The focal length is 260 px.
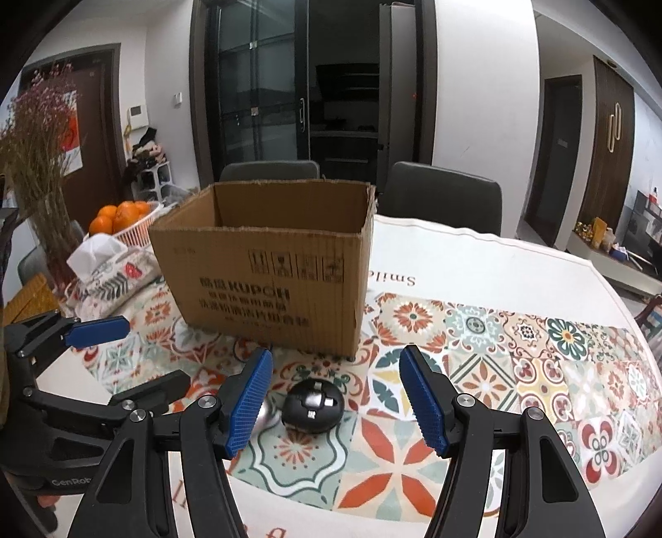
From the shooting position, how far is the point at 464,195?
655 mm

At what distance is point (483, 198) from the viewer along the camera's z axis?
63.6 cm

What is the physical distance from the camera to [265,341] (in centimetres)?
28.0

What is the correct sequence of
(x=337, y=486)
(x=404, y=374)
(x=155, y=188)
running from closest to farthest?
(x=404, y=374)
(x=337, y=486)
(x=155, y=188)

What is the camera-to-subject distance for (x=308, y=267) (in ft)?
0.657

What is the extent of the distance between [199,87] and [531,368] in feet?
6.813

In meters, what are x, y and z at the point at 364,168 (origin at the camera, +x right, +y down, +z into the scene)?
(0.375, -1.492, 3.007)

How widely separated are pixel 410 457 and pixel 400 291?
0.235 metres

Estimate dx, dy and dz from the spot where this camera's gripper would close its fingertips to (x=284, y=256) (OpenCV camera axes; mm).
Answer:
(-41, -59, 69)

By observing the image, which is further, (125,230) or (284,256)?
(125,230)

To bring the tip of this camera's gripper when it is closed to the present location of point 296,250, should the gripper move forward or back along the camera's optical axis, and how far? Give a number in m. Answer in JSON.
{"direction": "forward", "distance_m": 0.063}

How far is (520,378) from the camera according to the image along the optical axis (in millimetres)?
229

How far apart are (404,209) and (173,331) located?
675 millimetres

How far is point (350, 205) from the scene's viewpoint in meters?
0.307

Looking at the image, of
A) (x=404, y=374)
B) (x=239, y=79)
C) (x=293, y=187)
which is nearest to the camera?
(x=404, y=374)

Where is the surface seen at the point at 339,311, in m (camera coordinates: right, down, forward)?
(0.004, 0.023, 0.224)

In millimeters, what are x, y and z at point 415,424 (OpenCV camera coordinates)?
(75, 130, 205)

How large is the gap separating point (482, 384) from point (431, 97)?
51.26 inches

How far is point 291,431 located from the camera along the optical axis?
202 mm

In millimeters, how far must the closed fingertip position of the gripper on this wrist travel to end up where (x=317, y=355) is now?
154

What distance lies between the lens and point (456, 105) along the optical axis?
93.5cm

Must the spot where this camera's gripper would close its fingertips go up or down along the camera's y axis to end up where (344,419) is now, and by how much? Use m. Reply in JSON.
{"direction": "down", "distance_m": 0.088}

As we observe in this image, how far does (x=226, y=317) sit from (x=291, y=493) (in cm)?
19.6

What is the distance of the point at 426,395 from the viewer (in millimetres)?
80

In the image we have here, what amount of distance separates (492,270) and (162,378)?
49.7 cm

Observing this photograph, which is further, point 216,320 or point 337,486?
point 216,320

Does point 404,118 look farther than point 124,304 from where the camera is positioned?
Yes
